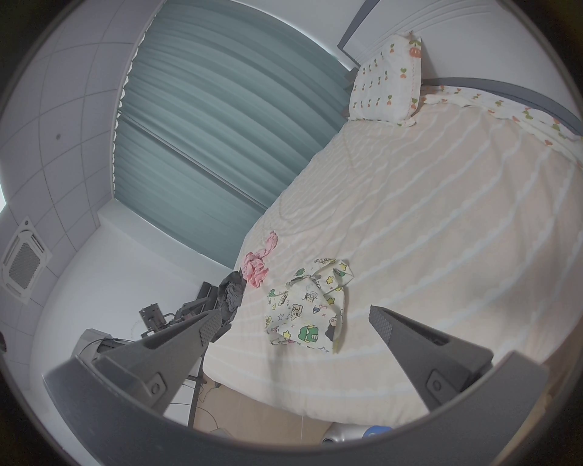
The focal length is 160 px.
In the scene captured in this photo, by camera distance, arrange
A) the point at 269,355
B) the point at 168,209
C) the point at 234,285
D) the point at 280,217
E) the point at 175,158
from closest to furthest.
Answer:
1. the point at 269,355
2. the point at 234,285
3. the point at 280,217
4. the point at 175,158
5. the point at 168,209

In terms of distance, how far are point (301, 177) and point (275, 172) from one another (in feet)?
1.678

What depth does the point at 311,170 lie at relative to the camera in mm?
1100

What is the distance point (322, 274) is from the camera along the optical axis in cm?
40.6

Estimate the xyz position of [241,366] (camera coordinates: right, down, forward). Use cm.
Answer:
(-20.0, 53.4, 49.7)

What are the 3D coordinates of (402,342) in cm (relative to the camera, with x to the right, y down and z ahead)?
(5.1, 5.0, 5.3)

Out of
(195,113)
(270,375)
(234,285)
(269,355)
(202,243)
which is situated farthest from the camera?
(202,243)

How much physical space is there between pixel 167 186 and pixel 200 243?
1.071 m

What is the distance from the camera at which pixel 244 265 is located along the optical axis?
90.7 cm

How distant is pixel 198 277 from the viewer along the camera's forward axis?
2.427 meters

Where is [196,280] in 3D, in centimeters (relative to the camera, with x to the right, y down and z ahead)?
(-162.7, 80.4, 238.1)

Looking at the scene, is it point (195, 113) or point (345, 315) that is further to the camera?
point (195, 113)

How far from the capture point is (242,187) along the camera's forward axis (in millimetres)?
1752

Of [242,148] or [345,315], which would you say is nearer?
[345,315]

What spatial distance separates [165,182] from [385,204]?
2.461 metres

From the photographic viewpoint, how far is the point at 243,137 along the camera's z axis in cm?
137.7

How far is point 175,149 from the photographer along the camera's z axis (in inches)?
56.68

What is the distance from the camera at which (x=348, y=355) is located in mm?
246

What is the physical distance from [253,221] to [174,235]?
158.8 cm

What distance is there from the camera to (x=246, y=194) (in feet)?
5.911

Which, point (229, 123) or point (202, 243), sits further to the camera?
point (202, 243)

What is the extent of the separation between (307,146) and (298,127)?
0.200 metres

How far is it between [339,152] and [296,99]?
0.828 metres
